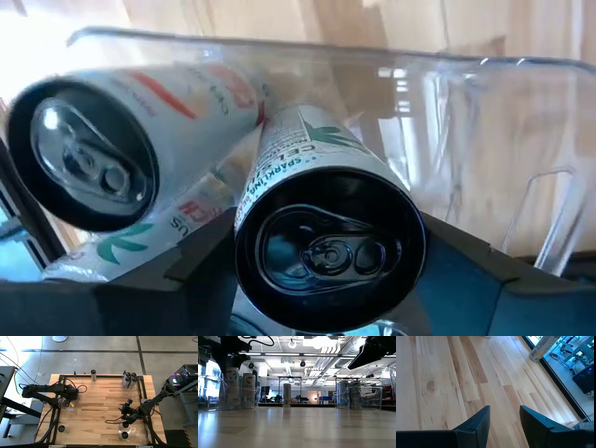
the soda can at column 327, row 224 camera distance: 8cm
